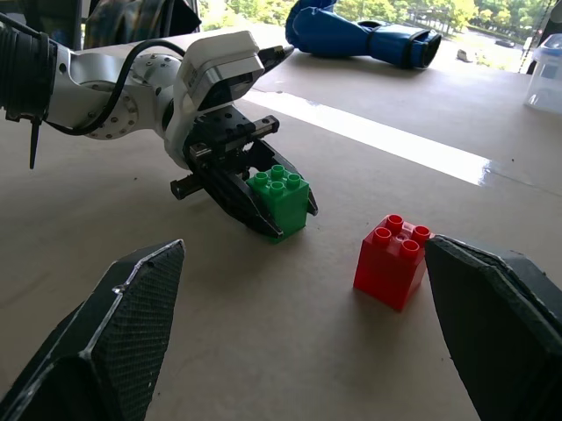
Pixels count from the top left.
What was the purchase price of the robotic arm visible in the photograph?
The photograph cannot show its price.
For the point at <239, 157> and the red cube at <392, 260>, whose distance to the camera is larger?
The point at <239, 157>
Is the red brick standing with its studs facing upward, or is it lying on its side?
Standing with its studs upward.
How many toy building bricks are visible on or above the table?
There are two toy building bricks.
